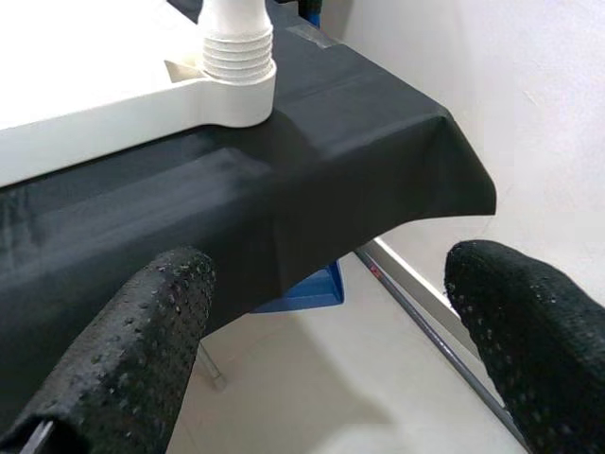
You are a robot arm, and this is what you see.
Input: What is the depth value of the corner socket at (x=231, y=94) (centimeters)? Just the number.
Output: 29.1
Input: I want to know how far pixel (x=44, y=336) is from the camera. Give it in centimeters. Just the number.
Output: 20.4
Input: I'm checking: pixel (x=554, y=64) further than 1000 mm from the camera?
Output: no
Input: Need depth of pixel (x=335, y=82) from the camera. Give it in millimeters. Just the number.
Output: 374
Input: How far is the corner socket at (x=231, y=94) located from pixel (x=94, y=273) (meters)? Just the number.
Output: 0.159
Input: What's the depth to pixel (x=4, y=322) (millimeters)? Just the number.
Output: 194
